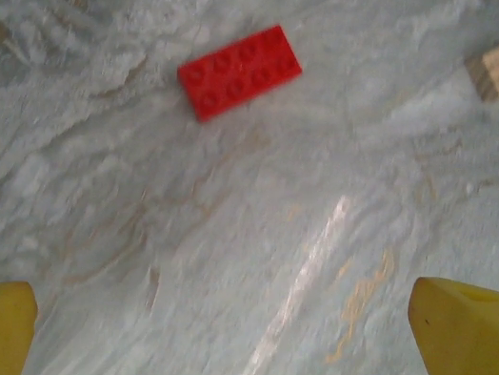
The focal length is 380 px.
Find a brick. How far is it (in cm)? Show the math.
Location: (239, 72)
Endpoints: (188, 96), (290, 45)
Apparent size = √((290 − 188)² + (96 − 45)²) = 114 px
True size ≈ 6.4 cm
Depth = focal length × true size / apparent size = 380 × 6.4 / 114 = 21.3 cm
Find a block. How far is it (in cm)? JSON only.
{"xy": [491, 70], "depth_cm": 23.1}
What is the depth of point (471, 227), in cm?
23.7
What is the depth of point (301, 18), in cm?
23.1
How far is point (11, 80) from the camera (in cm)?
20.9
